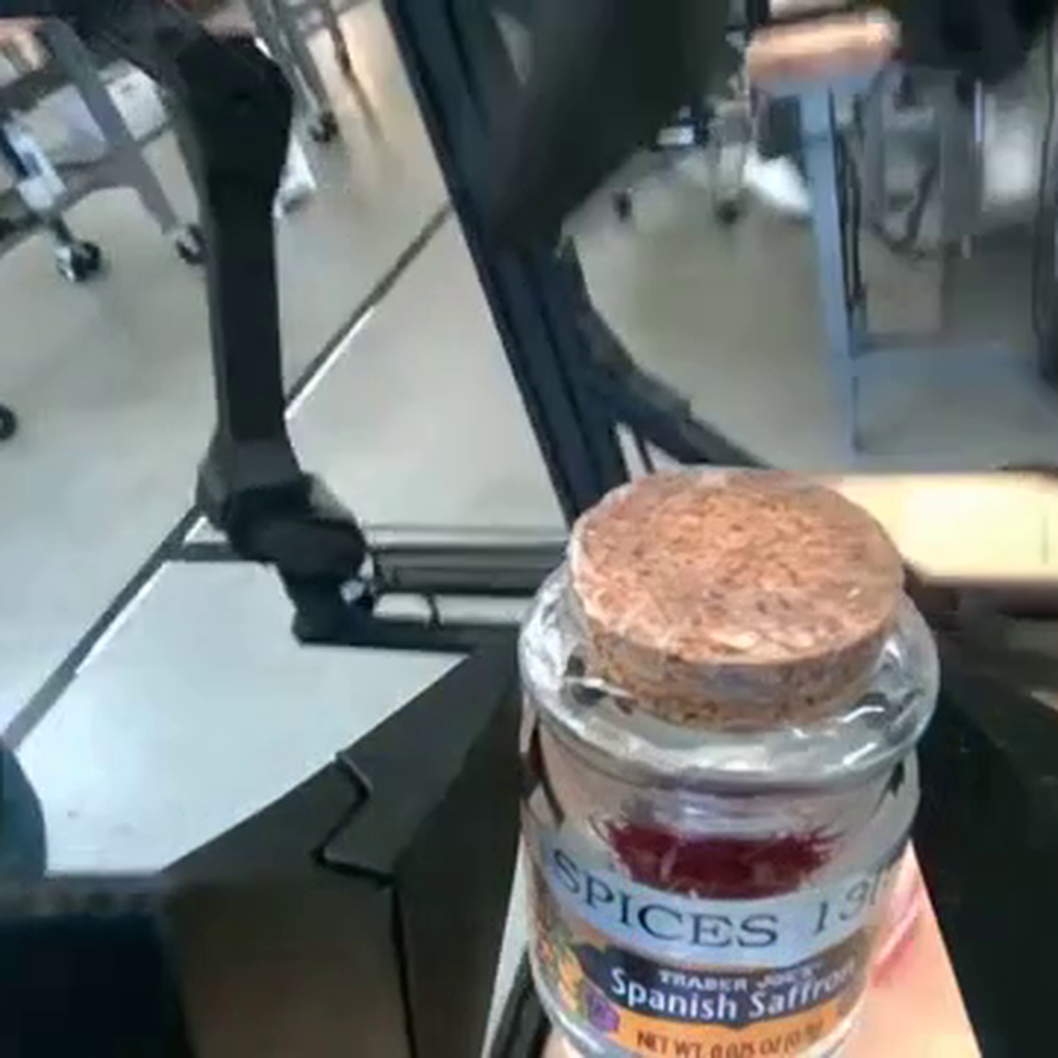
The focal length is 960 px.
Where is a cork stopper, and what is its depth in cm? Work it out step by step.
Pixel: (739, 574)
Opposite edges: (577, 599), (897, 599)
Apparent size = 897 - 577 = 320 px
True size ≈ 2.7 cm
Distance = focal length * true size / apparent size = 960 * 2.7 / 320 = 8.1 cm
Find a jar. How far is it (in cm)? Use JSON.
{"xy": [727, 642], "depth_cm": 7.5}
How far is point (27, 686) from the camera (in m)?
2.122
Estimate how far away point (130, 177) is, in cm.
371.6
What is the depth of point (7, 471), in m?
2.892
